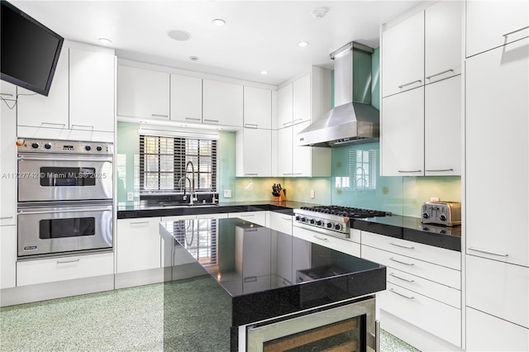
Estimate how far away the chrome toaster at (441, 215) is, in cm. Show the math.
Endpoints: (420, 212), (461, 214)
Physical size ≈ 30.6 cm
Apparent size = √((461 - 420)² + (214 - 212)²) = 41 px
Focal length ≈ 290 px
Distance from the camera = focal length × physical size / apparent size = 290 × 30.6 / 41 = 216.4 cm
